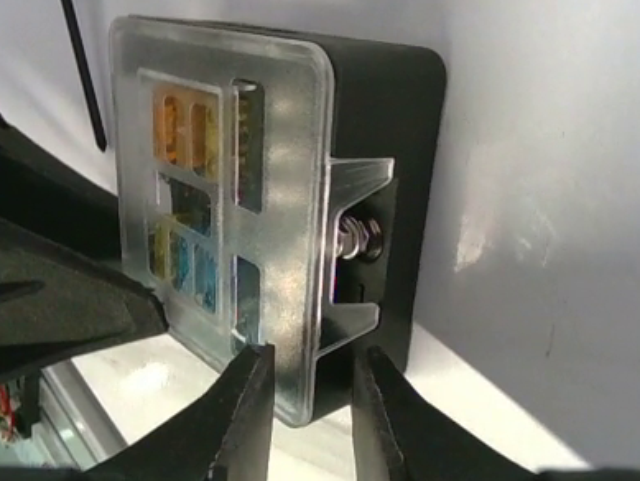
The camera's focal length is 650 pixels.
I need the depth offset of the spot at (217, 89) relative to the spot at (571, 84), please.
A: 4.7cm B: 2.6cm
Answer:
B
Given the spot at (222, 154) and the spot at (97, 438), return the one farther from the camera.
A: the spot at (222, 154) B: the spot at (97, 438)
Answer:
B
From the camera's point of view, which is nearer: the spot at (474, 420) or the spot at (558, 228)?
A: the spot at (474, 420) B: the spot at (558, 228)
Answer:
B
